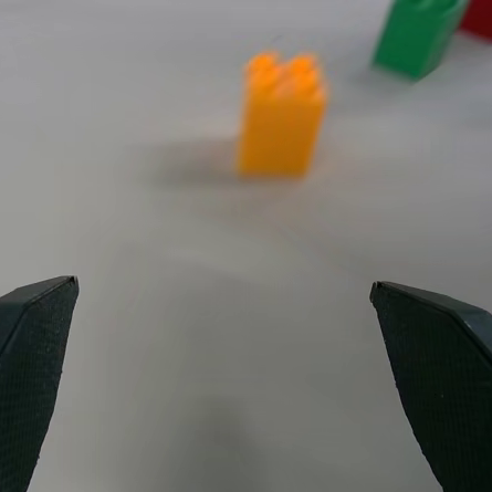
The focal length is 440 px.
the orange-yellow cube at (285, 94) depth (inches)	7
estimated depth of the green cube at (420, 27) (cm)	24
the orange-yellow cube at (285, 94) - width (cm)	3
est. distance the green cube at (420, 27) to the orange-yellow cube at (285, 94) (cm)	13
